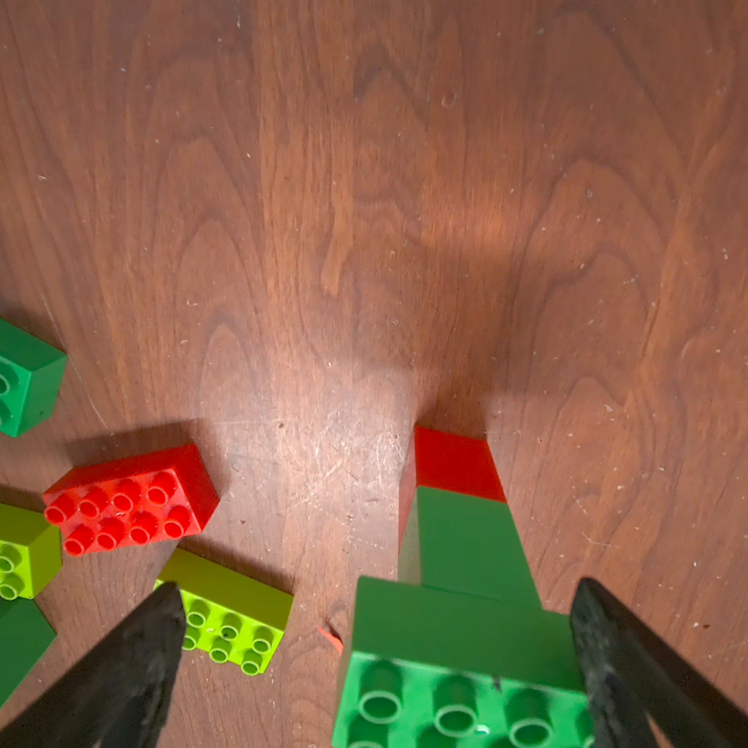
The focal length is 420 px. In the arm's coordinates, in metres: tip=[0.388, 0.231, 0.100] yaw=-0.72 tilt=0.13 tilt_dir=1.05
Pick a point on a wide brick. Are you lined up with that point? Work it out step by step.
Wide brick: at (457, 654)
Going straight down, the gripper lands at: (382, 605)
Error right in the image ≈ 0.016 m
Error up in the image ≈ -0.005 m
Image right, in the arm's axes = (cos(yaw), sin(yaw)) = (cos(-0.72), sin(-0.72)) = (0.752, -0.659)
Image up, in the arm's axes = (-sin(yaw), cos(yaw)) = (0.659, 0.752)
Move = error right × image right + error up × image up = 0.016 × (0.752, -0.659) + (-0.005) × (0.659, 0.752) = (0.009, -0.014) m
Target = tip + move = (0.388, 0.231) + (0.009, -0.014) = (0.397, 0.217) m
Distance to move = √(0.009² + (-0.014)²) = 0.017 m
Lined up (within 0.02 m)? 0.017 < 0.02, so yes
